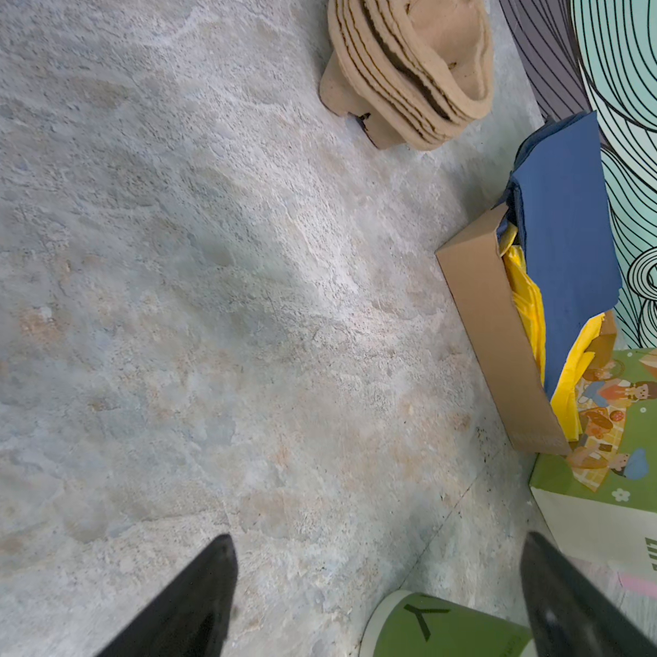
The along-axis distance from the fingertips to the cardboard box near (470,261) works out to 22.7 cm.
The planar move that aligns the end effector with the cardboard box near (470,261) is 7.6 cm right and 0.6 cm up.
